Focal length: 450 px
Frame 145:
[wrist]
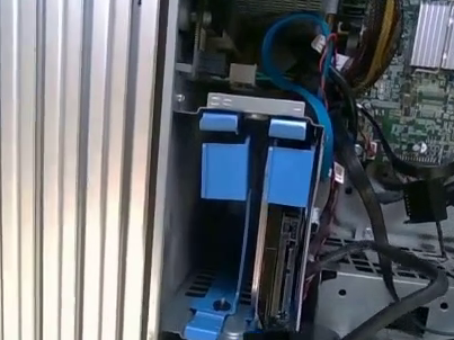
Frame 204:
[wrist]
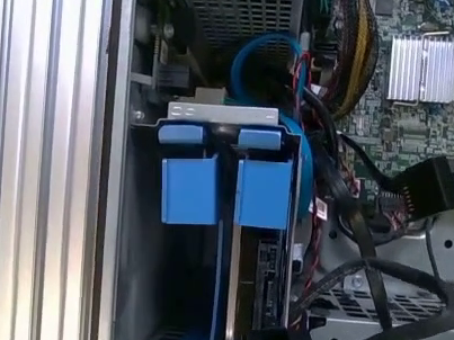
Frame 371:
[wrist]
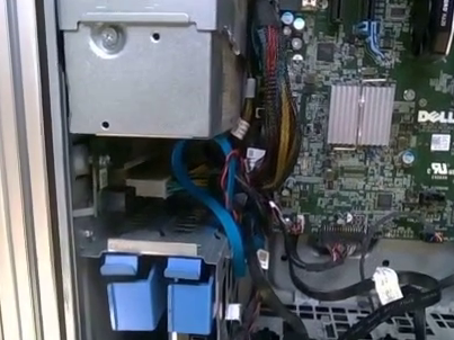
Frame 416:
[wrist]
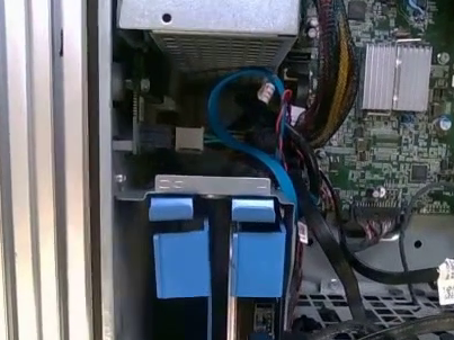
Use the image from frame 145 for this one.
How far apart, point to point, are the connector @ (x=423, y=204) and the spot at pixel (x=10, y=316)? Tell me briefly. About 15.7 in, straight-line.
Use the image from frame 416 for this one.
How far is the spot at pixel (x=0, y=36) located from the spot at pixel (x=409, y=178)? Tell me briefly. Approximately 11.9 in.
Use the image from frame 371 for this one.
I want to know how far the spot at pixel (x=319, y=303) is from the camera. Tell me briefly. 13.9 in, roughly.
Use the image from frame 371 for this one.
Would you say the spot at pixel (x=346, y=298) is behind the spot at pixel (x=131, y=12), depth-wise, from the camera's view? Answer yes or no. Yes
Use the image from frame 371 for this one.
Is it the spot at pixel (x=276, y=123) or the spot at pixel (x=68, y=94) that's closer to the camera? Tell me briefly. The nearer one is the spot at pixel (x=68, y=94).
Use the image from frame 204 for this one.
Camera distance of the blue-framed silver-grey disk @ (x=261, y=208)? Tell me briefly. It's roughly 6.8 in from the lens.
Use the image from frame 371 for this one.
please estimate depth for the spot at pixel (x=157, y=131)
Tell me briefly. It's roughly 7.6 in from the lens.
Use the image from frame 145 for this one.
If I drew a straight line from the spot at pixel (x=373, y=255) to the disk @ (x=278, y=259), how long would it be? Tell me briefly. ~4.2 in
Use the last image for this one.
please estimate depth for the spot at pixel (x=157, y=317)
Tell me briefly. The camera is 10.5 in from the spot at pixel (x=157, y=317).
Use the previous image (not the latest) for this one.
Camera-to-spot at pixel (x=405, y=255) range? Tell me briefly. About 13.6 in.
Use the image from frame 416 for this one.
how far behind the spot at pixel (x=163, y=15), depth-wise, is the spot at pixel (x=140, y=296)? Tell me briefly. Roughly 2.7 in.
